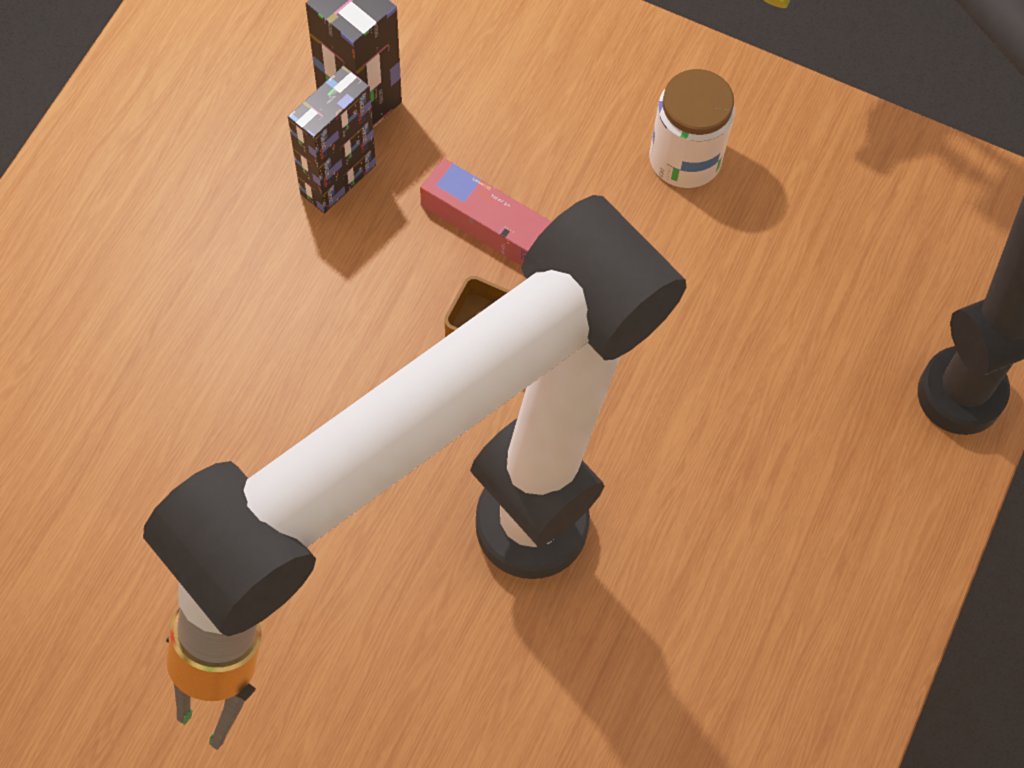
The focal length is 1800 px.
Can you tell me which is farther away, point (203, 663) or the jar located at (692, 128)?

the jar located at (692, 128)

Checking: how far is the box located at (481, 210) from point (1014, 350) (m)? A rough figure will do.

roughly 0.6 m

Find the distance between the box located at (481, 210) and the camera. In m, please. A rough figure will do.

roughly 2.0 m

Tell me the distance from the camera to point (983, 217). In m, please. A rough figure will do.

roughly 2.0 m

For this image, determine the depth of point (162, 517). In m, please. A rough figure will do.

roughly 1.3 m

how far is it the jar located at (692, 128) to point (983, 217)
In m, please. A rough figure will do.

roughly 0.4 m

Tell me the distance from the viewpoint to point (281, 648). In m, please. A rough figure will do.

roughly 1.8 m

